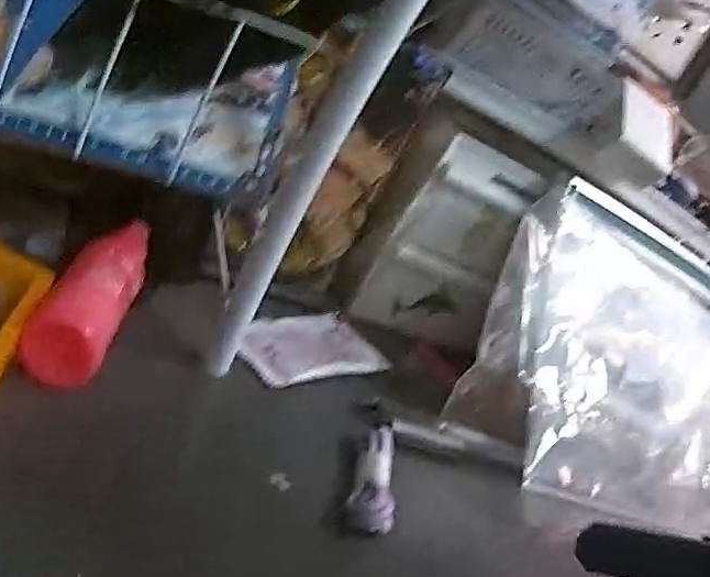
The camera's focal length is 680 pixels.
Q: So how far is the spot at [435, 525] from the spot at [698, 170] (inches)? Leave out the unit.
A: 15.6
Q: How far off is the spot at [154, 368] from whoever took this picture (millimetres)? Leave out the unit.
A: 273
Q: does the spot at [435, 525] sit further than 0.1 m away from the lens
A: yes
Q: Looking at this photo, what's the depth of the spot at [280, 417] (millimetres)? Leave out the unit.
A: 283
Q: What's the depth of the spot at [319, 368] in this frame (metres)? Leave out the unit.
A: 0.326
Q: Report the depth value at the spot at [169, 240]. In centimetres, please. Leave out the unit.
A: 34.6
